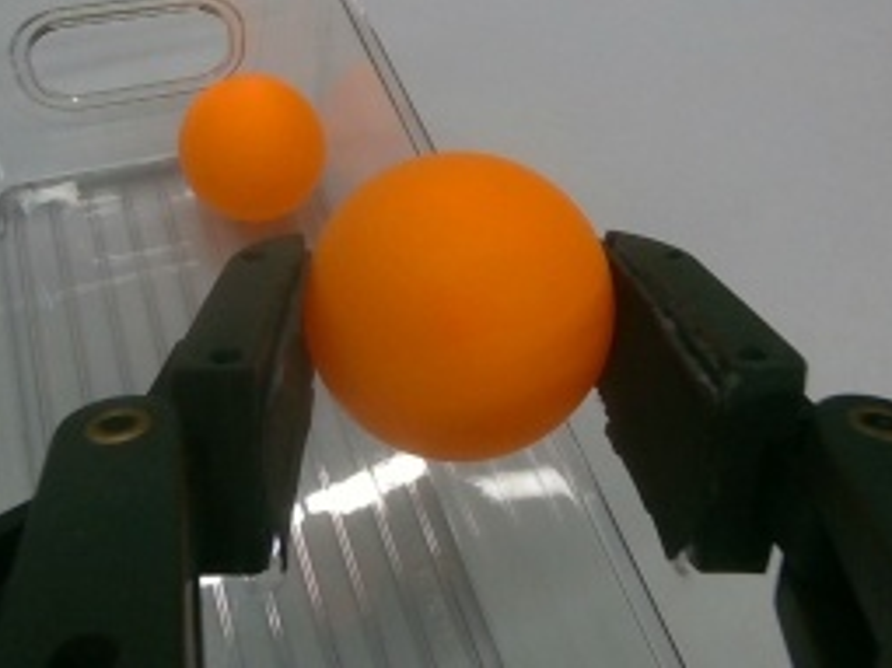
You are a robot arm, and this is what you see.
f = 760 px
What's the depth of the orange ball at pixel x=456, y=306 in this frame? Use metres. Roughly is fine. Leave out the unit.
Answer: 0.07
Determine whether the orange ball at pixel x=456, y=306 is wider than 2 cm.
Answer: Yes.
